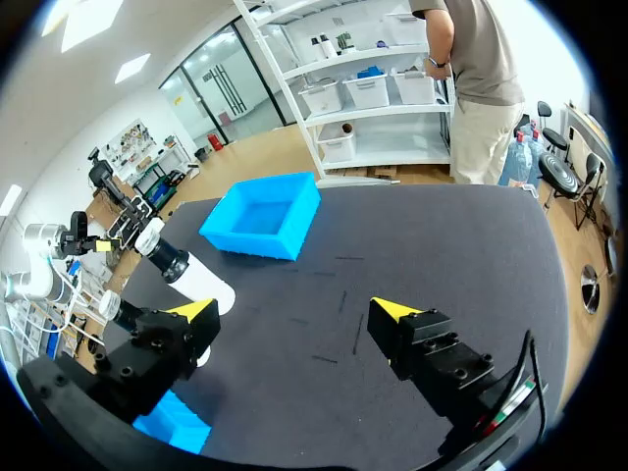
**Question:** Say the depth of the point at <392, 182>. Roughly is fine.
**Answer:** roughly 56 in

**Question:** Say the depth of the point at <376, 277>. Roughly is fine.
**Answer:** roughly 11 in

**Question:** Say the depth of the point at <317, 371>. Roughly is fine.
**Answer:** roughly 9 in

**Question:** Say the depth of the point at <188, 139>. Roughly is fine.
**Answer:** roughly 162 in

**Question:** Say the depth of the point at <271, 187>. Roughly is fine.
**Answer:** roughly 18 in

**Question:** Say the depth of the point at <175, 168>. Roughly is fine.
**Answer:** roughly 152 in

